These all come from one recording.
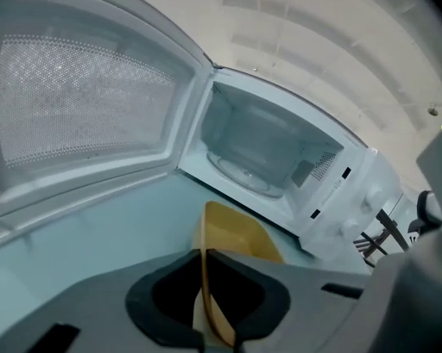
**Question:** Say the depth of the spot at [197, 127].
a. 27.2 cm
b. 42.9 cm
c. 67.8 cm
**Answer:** a. 27.2 cm

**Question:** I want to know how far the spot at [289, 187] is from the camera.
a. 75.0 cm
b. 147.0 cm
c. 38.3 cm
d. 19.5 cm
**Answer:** c. 38.3 cm

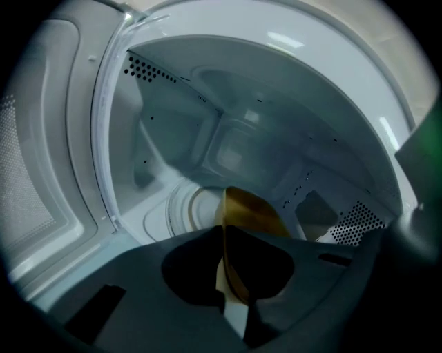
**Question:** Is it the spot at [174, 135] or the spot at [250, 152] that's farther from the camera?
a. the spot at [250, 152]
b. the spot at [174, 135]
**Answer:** a. the spot at [250, 152]

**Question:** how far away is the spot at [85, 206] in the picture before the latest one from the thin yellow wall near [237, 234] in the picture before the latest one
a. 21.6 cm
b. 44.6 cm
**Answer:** a. 21.6 cm

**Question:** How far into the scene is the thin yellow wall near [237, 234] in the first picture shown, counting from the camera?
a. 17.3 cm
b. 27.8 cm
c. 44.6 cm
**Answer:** a. 17.3 cm

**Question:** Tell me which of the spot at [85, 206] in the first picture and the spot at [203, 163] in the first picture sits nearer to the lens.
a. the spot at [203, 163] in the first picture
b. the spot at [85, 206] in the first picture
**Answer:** b. the spot at [85, 206] in the first picture

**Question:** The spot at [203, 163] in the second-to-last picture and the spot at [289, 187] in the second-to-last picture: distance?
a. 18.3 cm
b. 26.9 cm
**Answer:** b. 26.9 cm

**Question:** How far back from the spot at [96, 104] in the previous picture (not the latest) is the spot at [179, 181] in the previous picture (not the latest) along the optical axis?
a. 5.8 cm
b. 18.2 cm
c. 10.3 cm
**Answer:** b. 18.2 cm

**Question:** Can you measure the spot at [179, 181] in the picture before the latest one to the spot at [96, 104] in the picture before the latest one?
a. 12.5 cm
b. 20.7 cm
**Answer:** b. 20.7 cm

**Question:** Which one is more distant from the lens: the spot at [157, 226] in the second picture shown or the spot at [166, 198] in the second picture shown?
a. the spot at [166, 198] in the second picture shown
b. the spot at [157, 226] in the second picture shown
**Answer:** a. the spot at [166, 198] in the second picture shown

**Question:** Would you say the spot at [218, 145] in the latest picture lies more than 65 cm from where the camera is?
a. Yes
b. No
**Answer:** b. No

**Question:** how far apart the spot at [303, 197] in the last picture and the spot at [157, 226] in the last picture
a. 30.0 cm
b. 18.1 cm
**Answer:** a. 30.0 cm

